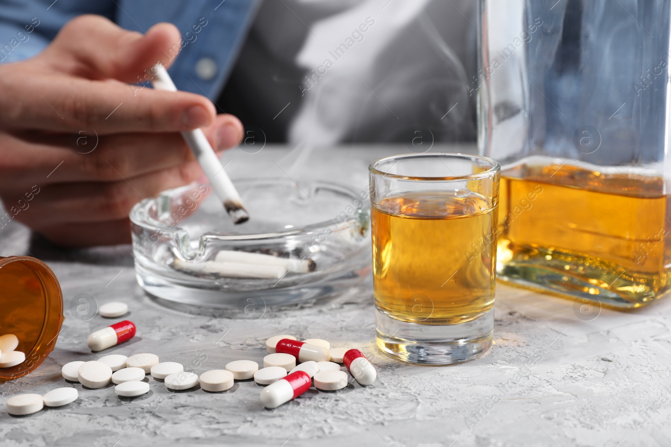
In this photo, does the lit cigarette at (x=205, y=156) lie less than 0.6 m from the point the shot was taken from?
yes
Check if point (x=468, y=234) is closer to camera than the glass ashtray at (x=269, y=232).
yes
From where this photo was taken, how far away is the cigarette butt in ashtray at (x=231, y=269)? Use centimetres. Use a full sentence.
The depth of the cigarette butt in ashtray at (x=231, y=269) is 38.0 cm.
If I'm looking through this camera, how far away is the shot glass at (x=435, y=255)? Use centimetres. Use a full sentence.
The distance between the lens and the shot glass at (x=435, y=255) is 32.3 cm.
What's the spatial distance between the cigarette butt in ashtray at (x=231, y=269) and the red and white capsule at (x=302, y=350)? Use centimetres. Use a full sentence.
distance from the cigarette butt in ashtray at (x=231, y=269) to the red and white capsule at (x=302, y=350) is roughly 5.7 cm
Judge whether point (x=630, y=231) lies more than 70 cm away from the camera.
no
